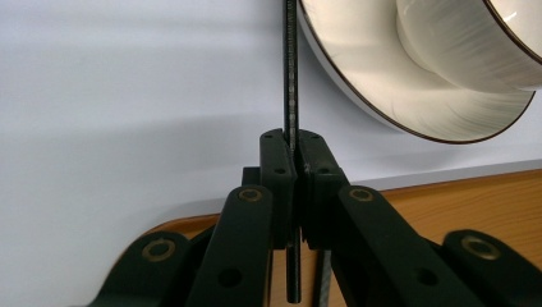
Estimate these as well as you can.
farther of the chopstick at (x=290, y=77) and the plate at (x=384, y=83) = the plate
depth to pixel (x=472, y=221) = 17.5 cm
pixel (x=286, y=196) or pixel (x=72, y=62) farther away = pixel (x=72, y=62)
